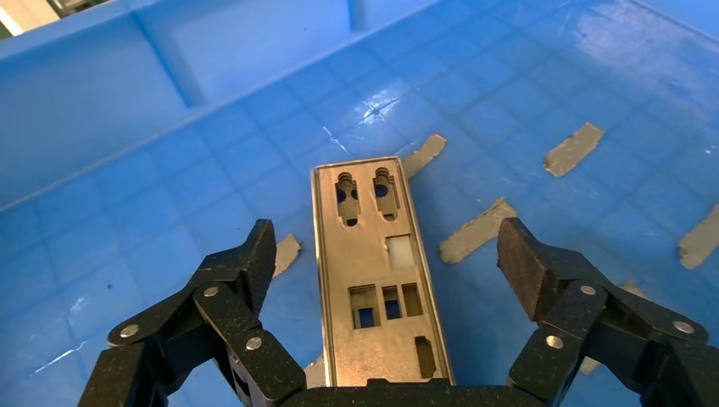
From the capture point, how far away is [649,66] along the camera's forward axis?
29.0cm

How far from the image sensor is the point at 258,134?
0.287 metres

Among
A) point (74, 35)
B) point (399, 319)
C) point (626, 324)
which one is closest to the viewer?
point (626, 324)

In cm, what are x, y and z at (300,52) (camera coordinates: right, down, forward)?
(-5.1, -13.3, 31.5)

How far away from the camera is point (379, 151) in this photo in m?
0.269

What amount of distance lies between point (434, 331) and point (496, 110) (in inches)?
7.15

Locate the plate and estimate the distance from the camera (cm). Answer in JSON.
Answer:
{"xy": [378, 279], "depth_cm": 20.1}

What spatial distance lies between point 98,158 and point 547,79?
1.173ft

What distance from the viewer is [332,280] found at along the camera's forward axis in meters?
0.202

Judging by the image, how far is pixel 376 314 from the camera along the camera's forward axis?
193 millimetres

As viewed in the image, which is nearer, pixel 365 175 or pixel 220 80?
pixel 365 175

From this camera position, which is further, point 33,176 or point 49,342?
point 33,176

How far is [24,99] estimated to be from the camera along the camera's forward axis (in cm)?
23.0

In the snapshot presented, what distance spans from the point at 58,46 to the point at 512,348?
315 millimetres

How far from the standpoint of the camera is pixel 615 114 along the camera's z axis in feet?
0.879

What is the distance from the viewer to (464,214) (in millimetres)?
237

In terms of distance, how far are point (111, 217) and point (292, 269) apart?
0.141 meters

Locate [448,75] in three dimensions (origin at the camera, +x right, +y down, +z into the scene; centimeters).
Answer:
(7.3, -11.0, 30.7)
